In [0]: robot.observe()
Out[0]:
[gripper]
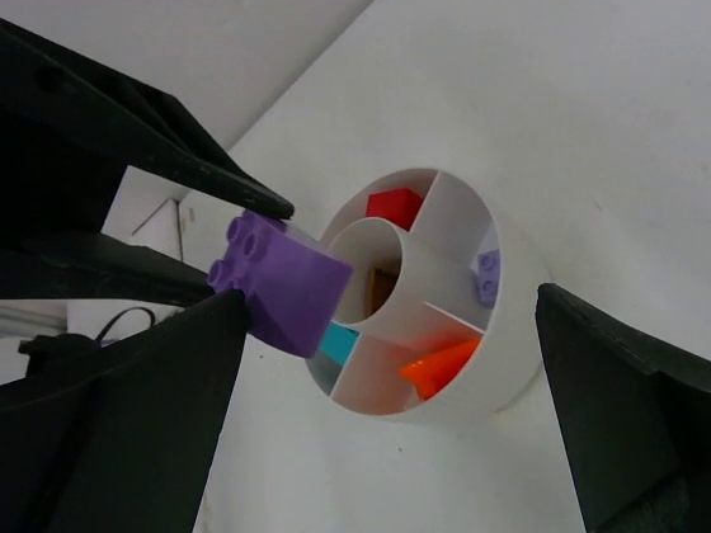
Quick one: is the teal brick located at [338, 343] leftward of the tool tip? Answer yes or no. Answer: yes
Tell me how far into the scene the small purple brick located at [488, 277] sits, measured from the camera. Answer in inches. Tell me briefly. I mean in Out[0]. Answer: It's 12 in away.
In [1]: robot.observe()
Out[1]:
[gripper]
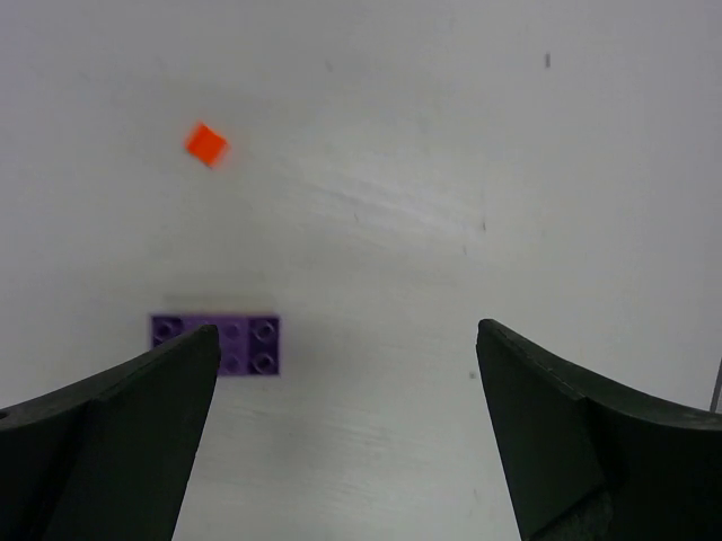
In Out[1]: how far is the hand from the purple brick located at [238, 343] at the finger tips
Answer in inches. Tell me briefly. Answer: Looks like 4 in.
